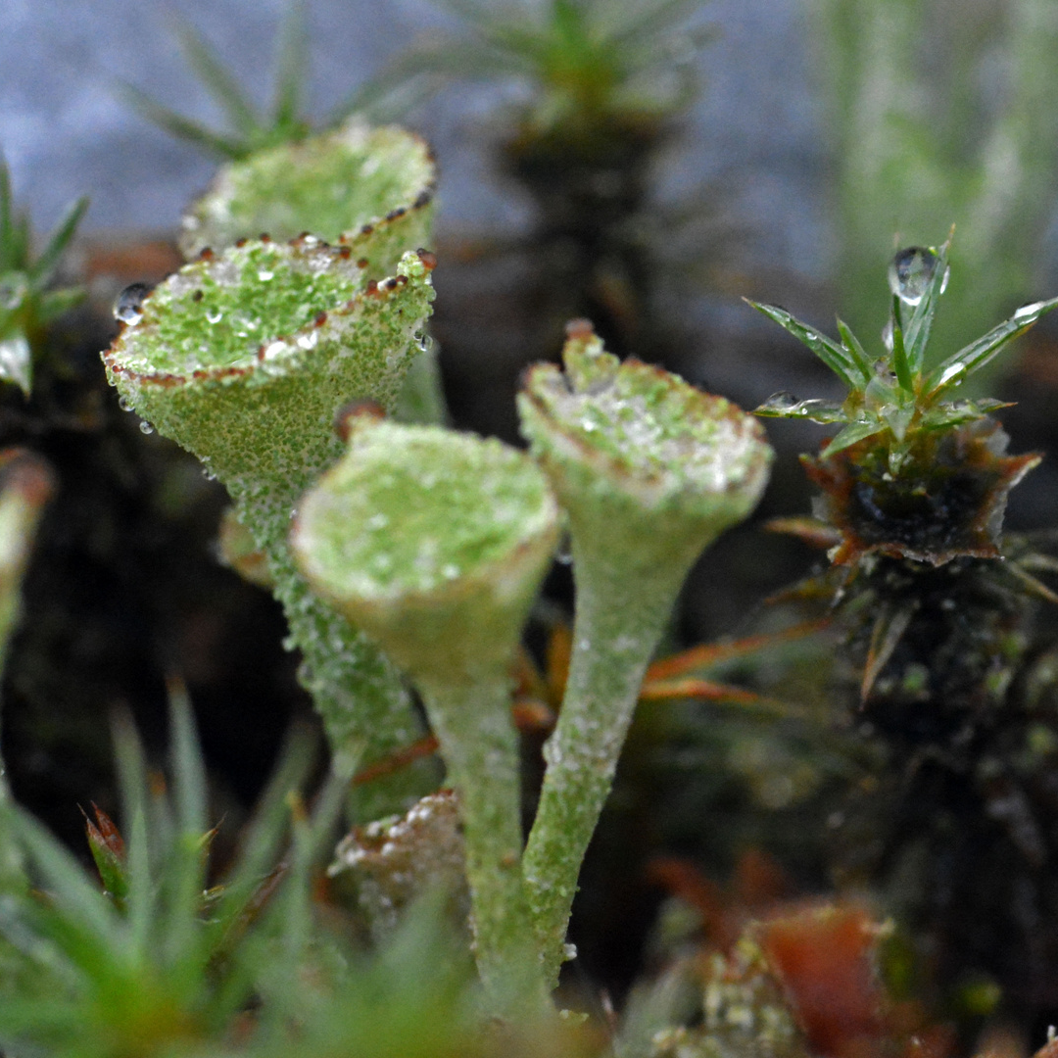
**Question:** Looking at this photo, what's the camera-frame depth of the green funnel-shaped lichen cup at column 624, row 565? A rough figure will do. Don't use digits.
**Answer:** five centimetres

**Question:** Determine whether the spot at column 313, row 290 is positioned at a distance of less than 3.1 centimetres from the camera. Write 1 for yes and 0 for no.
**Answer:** 0

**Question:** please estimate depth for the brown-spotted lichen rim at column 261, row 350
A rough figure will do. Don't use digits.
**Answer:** five centimetres

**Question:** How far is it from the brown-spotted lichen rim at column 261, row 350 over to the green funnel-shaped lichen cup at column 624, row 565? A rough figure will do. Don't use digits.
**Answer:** one centimetre

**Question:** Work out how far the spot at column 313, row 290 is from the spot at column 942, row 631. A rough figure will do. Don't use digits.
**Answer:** two centimetres

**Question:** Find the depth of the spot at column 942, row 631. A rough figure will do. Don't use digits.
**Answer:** six centimetres

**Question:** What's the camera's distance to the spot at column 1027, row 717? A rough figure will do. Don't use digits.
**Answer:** seven centimetres

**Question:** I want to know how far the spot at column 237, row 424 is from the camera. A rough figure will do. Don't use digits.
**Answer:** five centimetres

